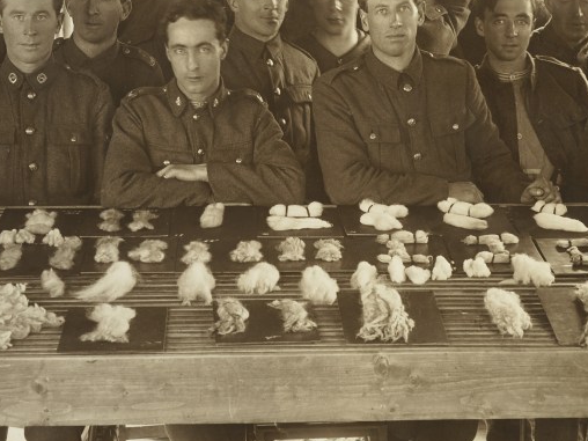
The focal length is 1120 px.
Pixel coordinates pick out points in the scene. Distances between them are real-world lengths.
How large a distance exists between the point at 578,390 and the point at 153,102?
1768 millimetres

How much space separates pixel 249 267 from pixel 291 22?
4.63ft

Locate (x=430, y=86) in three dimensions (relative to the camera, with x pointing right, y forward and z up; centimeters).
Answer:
(48, 396, 48)

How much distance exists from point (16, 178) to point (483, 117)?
1681 millimetres

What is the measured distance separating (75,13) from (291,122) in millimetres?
917

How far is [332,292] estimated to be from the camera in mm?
3350

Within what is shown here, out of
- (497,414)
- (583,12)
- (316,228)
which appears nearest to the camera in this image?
(497,414)

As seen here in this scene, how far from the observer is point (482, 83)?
423cm

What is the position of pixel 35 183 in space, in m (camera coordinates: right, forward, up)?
(-0.92, 4.04, 0.13)

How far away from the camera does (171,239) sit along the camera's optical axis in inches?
144

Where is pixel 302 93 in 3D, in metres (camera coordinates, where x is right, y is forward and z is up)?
(0.03, 4.24, 0.48)

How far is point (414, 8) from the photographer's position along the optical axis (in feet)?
12.8

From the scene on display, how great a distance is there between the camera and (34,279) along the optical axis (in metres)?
3.48

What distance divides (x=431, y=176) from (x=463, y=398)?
1.01 meters

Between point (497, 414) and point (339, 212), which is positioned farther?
point (339, 212)

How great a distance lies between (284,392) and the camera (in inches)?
123

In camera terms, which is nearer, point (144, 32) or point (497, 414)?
point (497, 414)

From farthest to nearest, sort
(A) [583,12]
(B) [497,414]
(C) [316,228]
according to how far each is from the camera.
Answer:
(A) [583,12] > (C) [316,228] > (B) [497,414]

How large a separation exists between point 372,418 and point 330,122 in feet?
3.94

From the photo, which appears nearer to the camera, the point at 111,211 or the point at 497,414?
the point at 497,414

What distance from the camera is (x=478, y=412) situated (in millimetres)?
3097

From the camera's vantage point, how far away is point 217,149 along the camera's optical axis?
3.89 m

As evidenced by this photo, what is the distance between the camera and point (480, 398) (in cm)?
310
